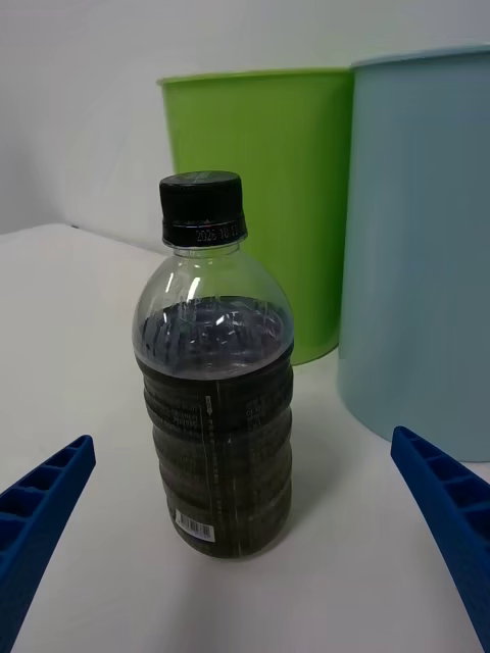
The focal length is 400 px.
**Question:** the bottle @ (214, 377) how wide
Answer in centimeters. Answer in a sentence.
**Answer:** The real width of the bottle @ (214, 377) is roughly 6.2 centimeters.

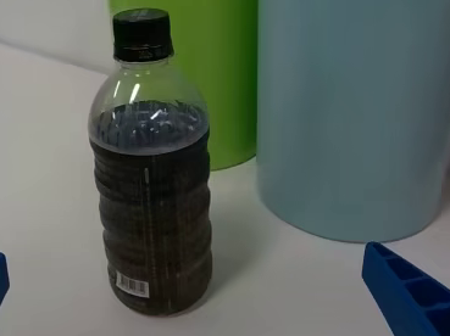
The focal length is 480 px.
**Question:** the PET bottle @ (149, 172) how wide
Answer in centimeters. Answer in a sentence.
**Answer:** The real width of the PET bottle @ (149, 172) is roughly 6.4 centimeters.

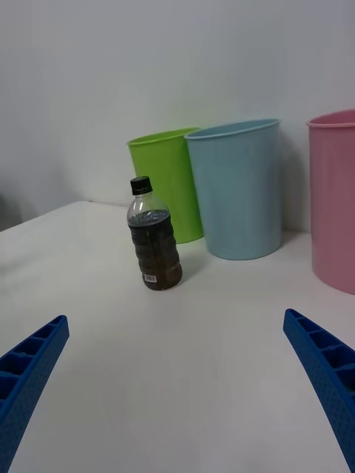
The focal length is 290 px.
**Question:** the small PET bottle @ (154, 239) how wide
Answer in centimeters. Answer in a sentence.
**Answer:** The real width of the small PET bottle @ (154, 239) is roughly 6.4 centimeters.

